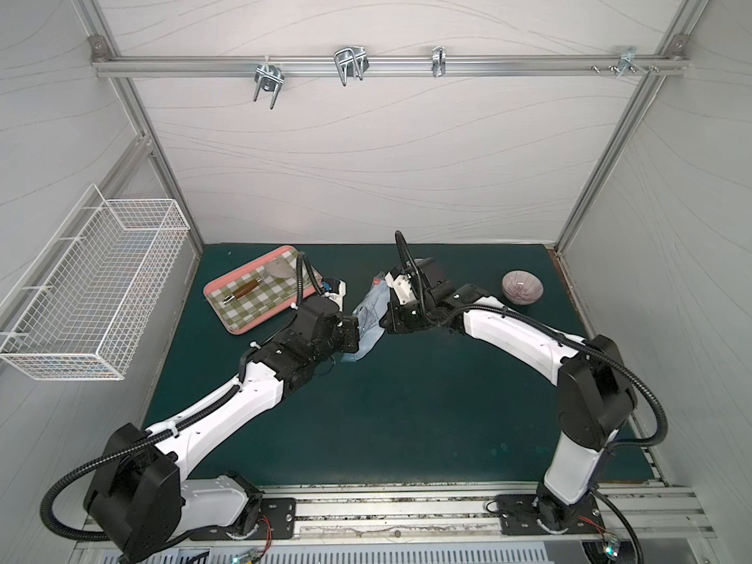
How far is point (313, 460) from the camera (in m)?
0.827
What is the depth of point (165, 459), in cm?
41.6
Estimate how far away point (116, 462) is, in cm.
42.0
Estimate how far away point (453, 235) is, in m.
1.236
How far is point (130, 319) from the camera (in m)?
0.627
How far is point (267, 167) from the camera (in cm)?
104.4
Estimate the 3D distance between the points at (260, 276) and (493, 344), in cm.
73.8
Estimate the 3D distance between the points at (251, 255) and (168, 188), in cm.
29.7
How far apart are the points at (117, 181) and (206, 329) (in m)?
0.418
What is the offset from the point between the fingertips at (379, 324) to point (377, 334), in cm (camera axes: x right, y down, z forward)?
-0.5, 2.4, -1.1
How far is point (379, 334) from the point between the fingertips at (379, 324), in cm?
3.2
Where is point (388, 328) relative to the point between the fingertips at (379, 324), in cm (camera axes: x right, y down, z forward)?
1.4, -0.2, -9.5
